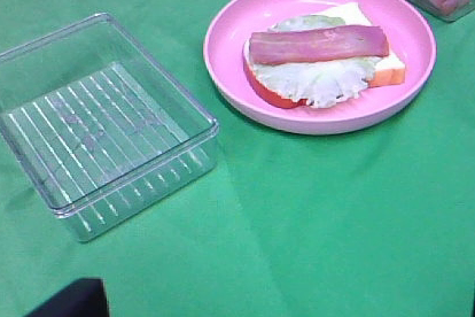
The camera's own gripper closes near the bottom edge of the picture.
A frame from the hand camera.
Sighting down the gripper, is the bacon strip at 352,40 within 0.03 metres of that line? No.
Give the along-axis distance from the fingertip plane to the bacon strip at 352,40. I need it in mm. Around 418 millimetres.
